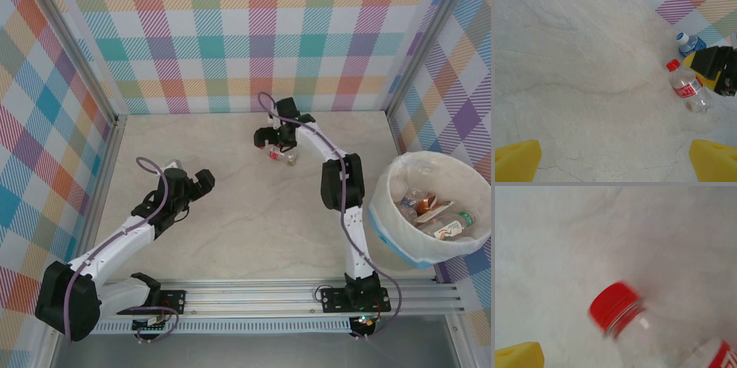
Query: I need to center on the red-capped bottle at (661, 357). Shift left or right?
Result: right
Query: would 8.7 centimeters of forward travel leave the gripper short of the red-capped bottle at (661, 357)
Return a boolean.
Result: false
